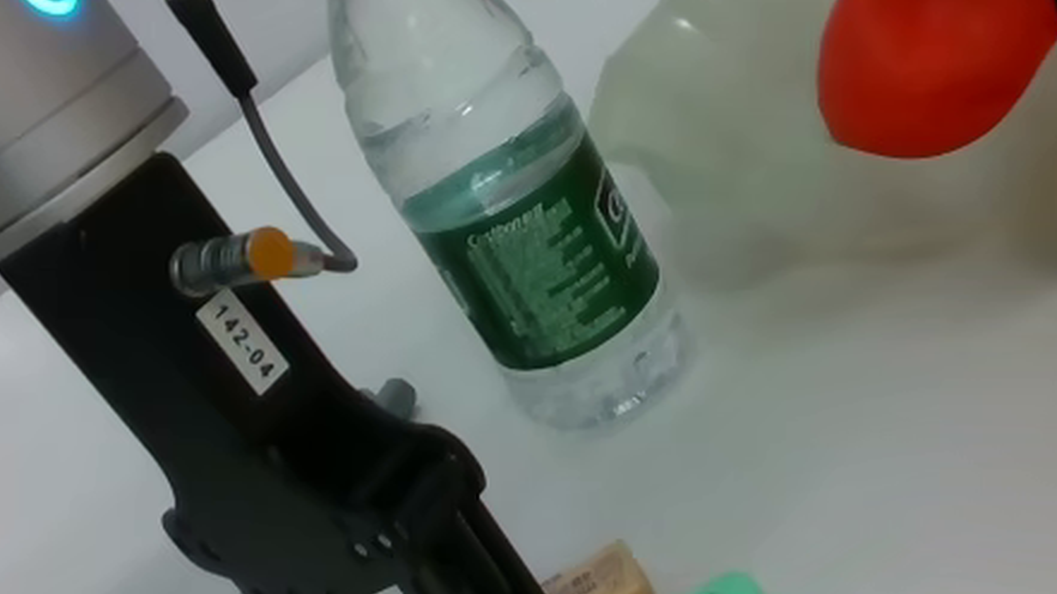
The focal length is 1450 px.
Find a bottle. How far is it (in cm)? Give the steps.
Pixel: (461, 111)
Edge pixels: (388, 196), (562, 86)
Size in the image = sqrt((562 - 388)^2 + (196 - 86)^2) = 206 px
Physical size: about 5.8 cm
Distance from the camera = focal length * physical size / size in the image = 1450 * 5.8 / 206 = 40.8 cm
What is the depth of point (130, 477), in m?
0.577
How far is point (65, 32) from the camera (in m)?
0.252
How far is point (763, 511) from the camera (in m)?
0.380
